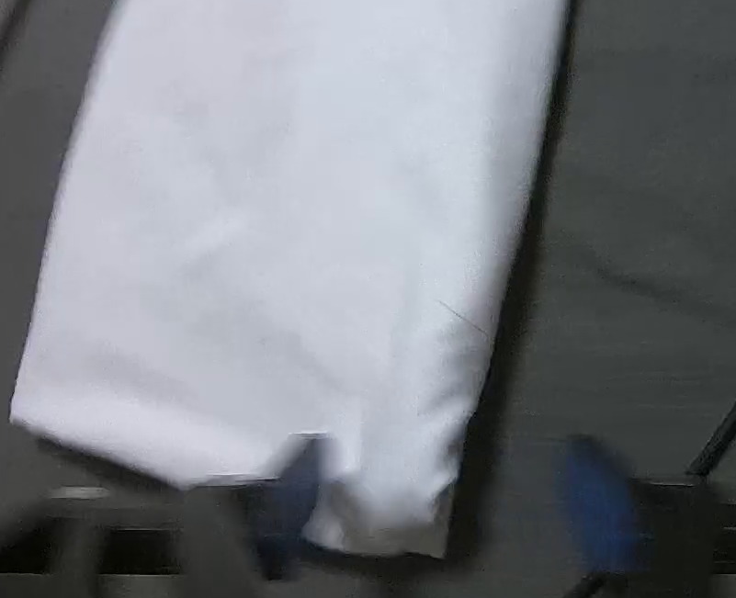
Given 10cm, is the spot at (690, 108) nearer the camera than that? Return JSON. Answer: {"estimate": false}
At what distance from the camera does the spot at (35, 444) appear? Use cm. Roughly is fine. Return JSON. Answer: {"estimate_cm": 25}
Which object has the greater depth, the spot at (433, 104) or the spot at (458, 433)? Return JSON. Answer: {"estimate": "spot at (433, 104)"}
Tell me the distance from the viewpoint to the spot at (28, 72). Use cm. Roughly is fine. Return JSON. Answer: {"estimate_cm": 31}
